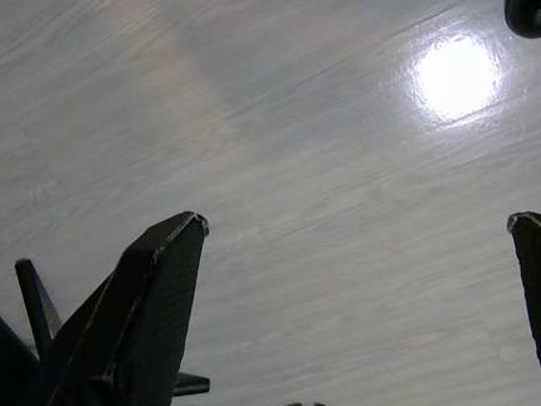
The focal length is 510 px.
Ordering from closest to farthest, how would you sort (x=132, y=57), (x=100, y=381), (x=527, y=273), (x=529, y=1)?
(x=100, y=381) < (x=527, y=273) < (x=529, y=1) < (x=132, y=57)

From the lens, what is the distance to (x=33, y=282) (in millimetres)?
741

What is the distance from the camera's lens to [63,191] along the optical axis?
2.266ft

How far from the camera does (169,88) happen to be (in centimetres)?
60.7

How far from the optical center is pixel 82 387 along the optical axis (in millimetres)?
68

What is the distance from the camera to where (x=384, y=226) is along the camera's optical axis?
61.9cm

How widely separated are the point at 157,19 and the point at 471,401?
62.4 centimetres

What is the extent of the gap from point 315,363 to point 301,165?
0.28m

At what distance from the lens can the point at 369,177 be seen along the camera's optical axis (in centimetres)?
60.2

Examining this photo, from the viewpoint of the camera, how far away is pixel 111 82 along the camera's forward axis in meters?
0.62

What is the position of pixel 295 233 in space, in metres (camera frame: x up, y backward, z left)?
(-0.037, -0.645, -0.032)

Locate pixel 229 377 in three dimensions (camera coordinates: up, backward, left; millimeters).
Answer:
(-245, -738, 56)

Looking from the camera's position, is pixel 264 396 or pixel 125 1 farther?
pixel 264 396

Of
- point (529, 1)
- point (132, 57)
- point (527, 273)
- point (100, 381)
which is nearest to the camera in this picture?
point (100, 381)

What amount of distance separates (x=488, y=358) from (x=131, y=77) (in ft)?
1.87

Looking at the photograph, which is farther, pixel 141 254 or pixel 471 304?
pixel 471 304

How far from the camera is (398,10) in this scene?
1.728ft

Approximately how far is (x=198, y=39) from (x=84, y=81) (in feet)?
0.50

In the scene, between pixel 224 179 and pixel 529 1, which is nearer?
pixel 529 1

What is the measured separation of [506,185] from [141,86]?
0.44 m

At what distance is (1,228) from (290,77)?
17.64 inches

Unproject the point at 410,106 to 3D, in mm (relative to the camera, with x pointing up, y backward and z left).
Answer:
(111, -563, -160)

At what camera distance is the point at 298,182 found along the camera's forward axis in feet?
2.04
